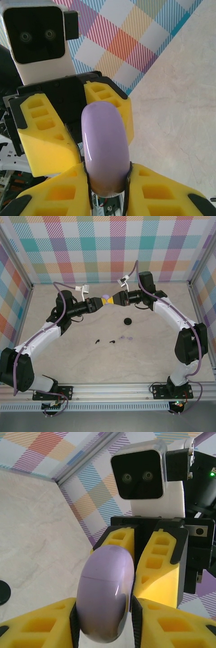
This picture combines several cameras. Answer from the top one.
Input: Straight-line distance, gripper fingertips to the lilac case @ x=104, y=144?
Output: Roughly 2.7 centimetres.
